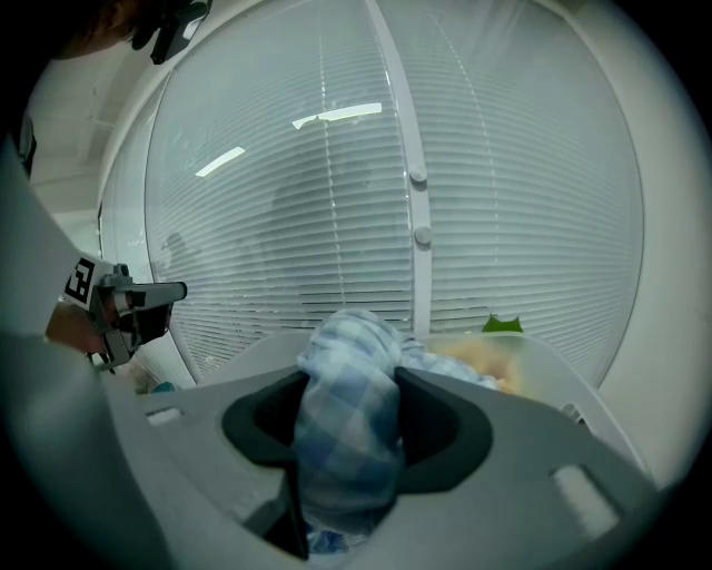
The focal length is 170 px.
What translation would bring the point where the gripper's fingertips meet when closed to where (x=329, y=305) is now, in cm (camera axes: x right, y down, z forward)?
(-5.7, -0.1, 29.2)

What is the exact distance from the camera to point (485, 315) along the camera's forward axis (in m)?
0.328

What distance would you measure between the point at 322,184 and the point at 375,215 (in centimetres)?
13.5

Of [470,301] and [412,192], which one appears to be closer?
[412,192]

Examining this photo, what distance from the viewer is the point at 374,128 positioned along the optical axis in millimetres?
277

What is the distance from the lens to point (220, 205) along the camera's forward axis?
374 millimetres

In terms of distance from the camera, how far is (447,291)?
1.084 ft

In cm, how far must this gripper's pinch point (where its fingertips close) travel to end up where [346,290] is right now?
27.9

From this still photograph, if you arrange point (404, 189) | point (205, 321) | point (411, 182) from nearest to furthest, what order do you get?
point (411, 182)
point (404, 189)
point (205, 321)

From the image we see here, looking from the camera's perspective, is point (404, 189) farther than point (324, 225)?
No

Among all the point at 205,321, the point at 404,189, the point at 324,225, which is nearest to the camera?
the point at 404,189

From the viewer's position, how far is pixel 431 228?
0.997 feet

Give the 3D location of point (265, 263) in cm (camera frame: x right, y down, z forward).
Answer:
(-23.4, -5.3, 39.8)

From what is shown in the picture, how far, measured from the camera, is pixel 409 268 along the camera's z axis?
344 millimetres

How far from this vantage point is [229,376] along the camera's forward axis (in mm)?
161

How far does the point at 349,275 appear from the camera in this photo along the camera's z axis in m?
0.372

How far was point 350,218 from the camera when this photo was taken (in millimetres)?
339

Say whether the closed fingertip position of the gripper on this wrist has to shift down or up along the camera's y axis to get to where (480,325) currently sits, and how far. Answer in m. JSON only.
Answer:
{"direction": "down", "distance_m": 0.044}

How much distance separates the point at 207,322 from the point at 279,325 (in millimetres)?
361

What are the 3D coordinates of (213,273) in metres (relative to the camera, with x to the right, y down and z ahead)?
(-0.456, -0.034, 0.438)

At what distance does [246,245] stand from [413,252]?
41.2 centimetres

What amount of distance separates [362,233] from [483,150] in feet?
1.050

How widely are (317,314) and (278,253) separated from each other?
0.179 metres

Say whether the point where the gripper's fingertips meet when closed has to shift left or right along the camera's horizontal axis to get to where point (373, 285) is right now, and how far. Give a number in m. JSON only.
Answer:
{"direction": "right", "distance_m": 0.044}

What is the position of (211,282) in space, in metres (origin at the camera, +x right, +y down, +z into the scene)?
(-0.472, -0.006, 0.449)

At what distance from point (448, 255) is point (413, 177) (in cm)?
16.6

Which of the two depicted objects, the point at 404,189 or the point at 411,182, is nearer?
the point at 411,182
